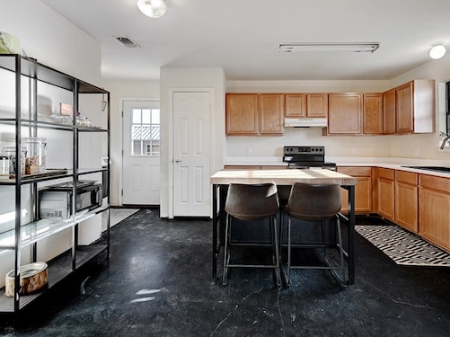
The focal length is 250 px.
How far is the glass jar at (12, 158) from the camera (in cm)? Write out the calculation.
Endpoints: (14, 145), (14, 174)
True size ≈ 21.1 cm
Size in pixels = 174 − 145 = 29 px
Depth = focal length × true size / size in pixels = 250 × 21.1 / 29 = 181.9 cm
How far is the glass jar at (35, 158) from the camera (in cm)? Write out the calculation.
Endpoints: (34, 137), (34, 174)
True size ≈ 30.6 cm
Size in pixels = 174 − 137 = 37 px
Depth = focal length × true size / size in pixels = 250 × 30.6 / 37 = 206.8 cm
